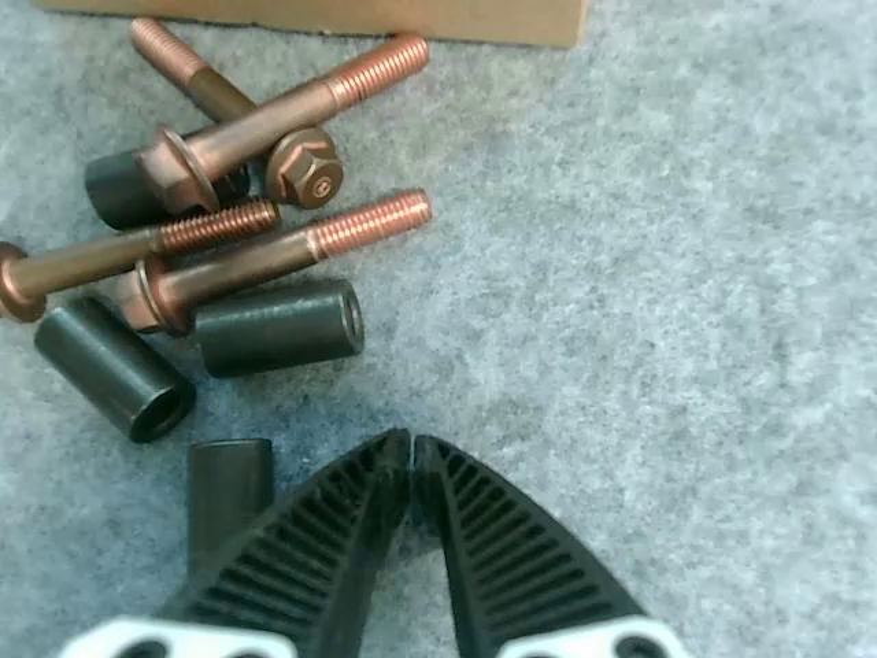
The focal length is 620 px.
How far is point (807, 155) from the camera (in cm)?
14.7
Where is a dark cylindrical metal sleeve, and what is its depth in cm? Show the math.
Pixel: (102, 357)
Edges: (51, 311), (174, 424)
Size in pixels = sqrt((174 - 51)^2 + (424 - 311)^2) = 167 px
Real size ≈ 3.8 cm
Depth = focal length * real size / size in pixels = 620 * 3.8 / 167 = 14.1 cm
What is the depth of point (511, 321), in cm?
14.6
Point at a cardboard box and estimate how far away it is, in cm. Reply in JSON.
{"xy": [503, 23], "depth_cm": 14.9}
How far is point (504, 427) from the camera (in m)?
0.141
